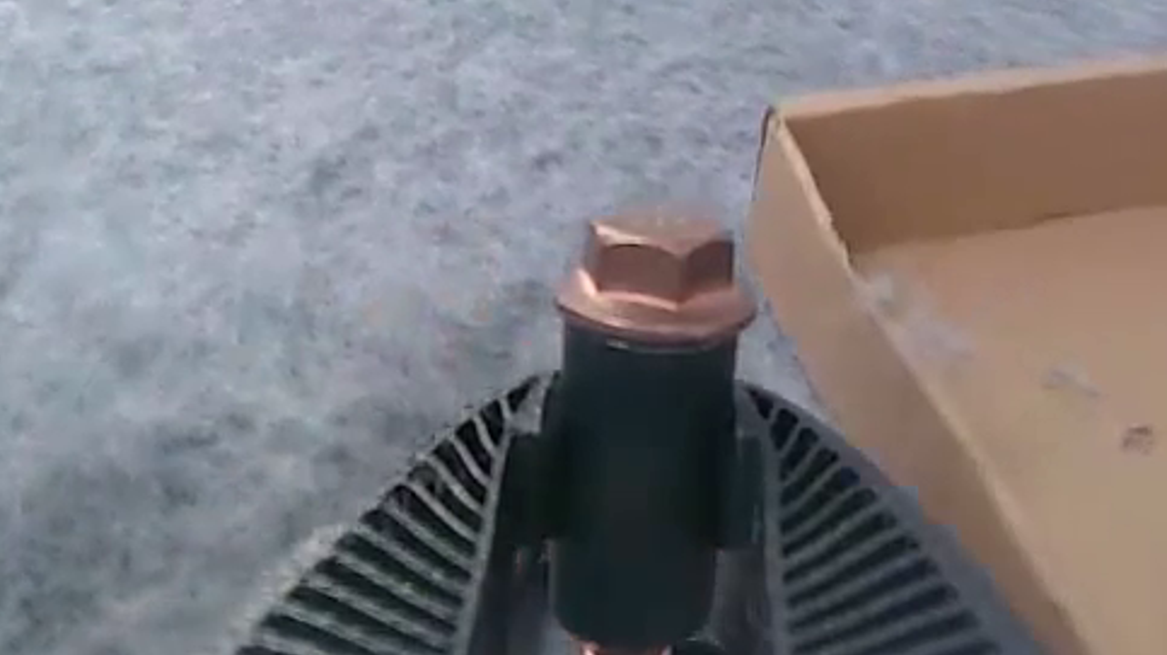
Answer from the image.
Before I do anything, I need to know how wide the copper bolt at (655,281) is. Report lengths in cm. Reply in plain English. A grasp on the copper bolt at (655,281) requires a jaw opening of about 1.7cm.
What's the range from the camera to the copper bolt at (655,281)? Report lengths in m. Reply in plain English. The z-distance from the camera to the copper bolt at (655,281) is 0.104m.
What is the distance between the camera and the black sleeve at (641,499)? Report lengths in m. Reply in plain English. The camera sees the black sleeve at (641,499) at a depth of 0.107m.
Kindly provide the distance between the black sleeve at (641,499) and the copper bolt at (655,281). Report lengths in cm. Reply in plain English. The 3D distance between the black sleeve at (641,499) and the copper bolt at (655,281) comes to 2.2cm.
